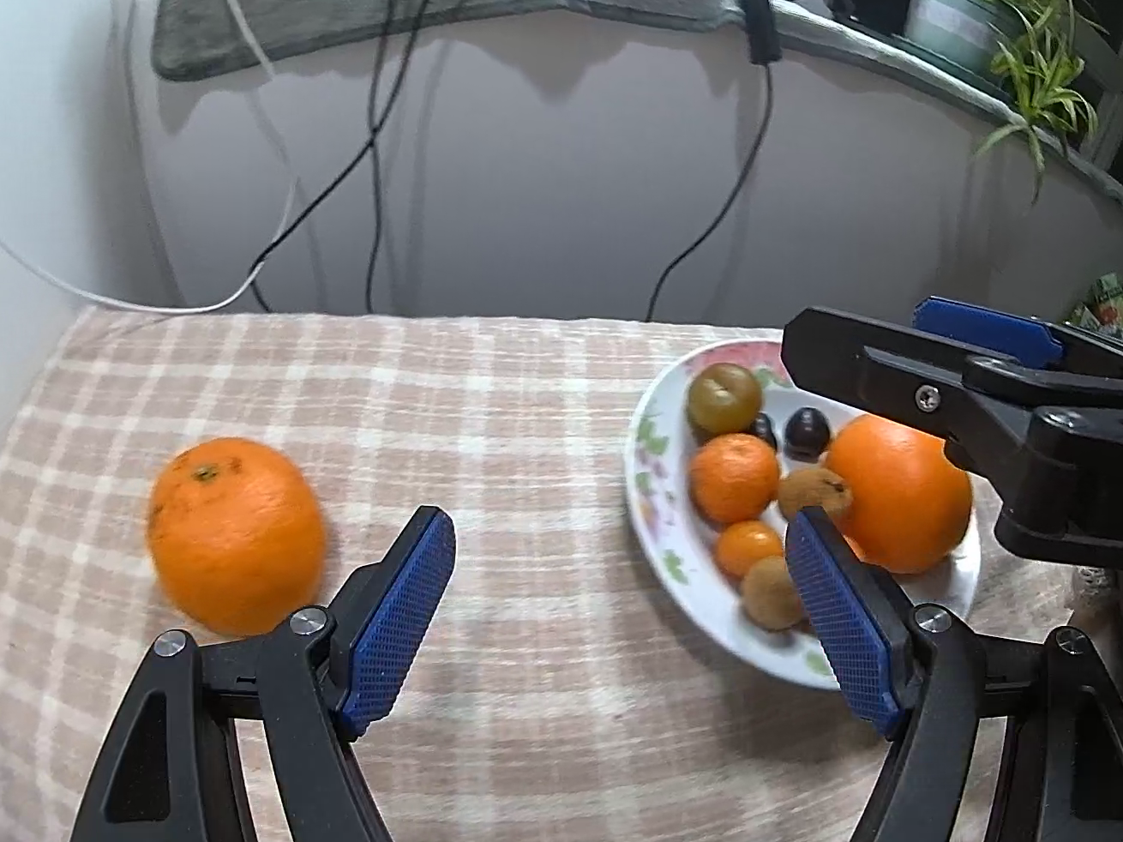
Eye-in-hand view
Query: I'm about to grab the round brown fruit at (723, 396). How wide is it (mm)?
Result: 33
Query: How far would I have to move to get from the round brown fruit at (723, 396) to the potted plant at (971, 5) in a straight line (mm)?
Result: 506
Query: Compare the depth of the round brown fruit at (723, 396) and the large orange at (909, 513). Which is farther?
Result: round brown fruit
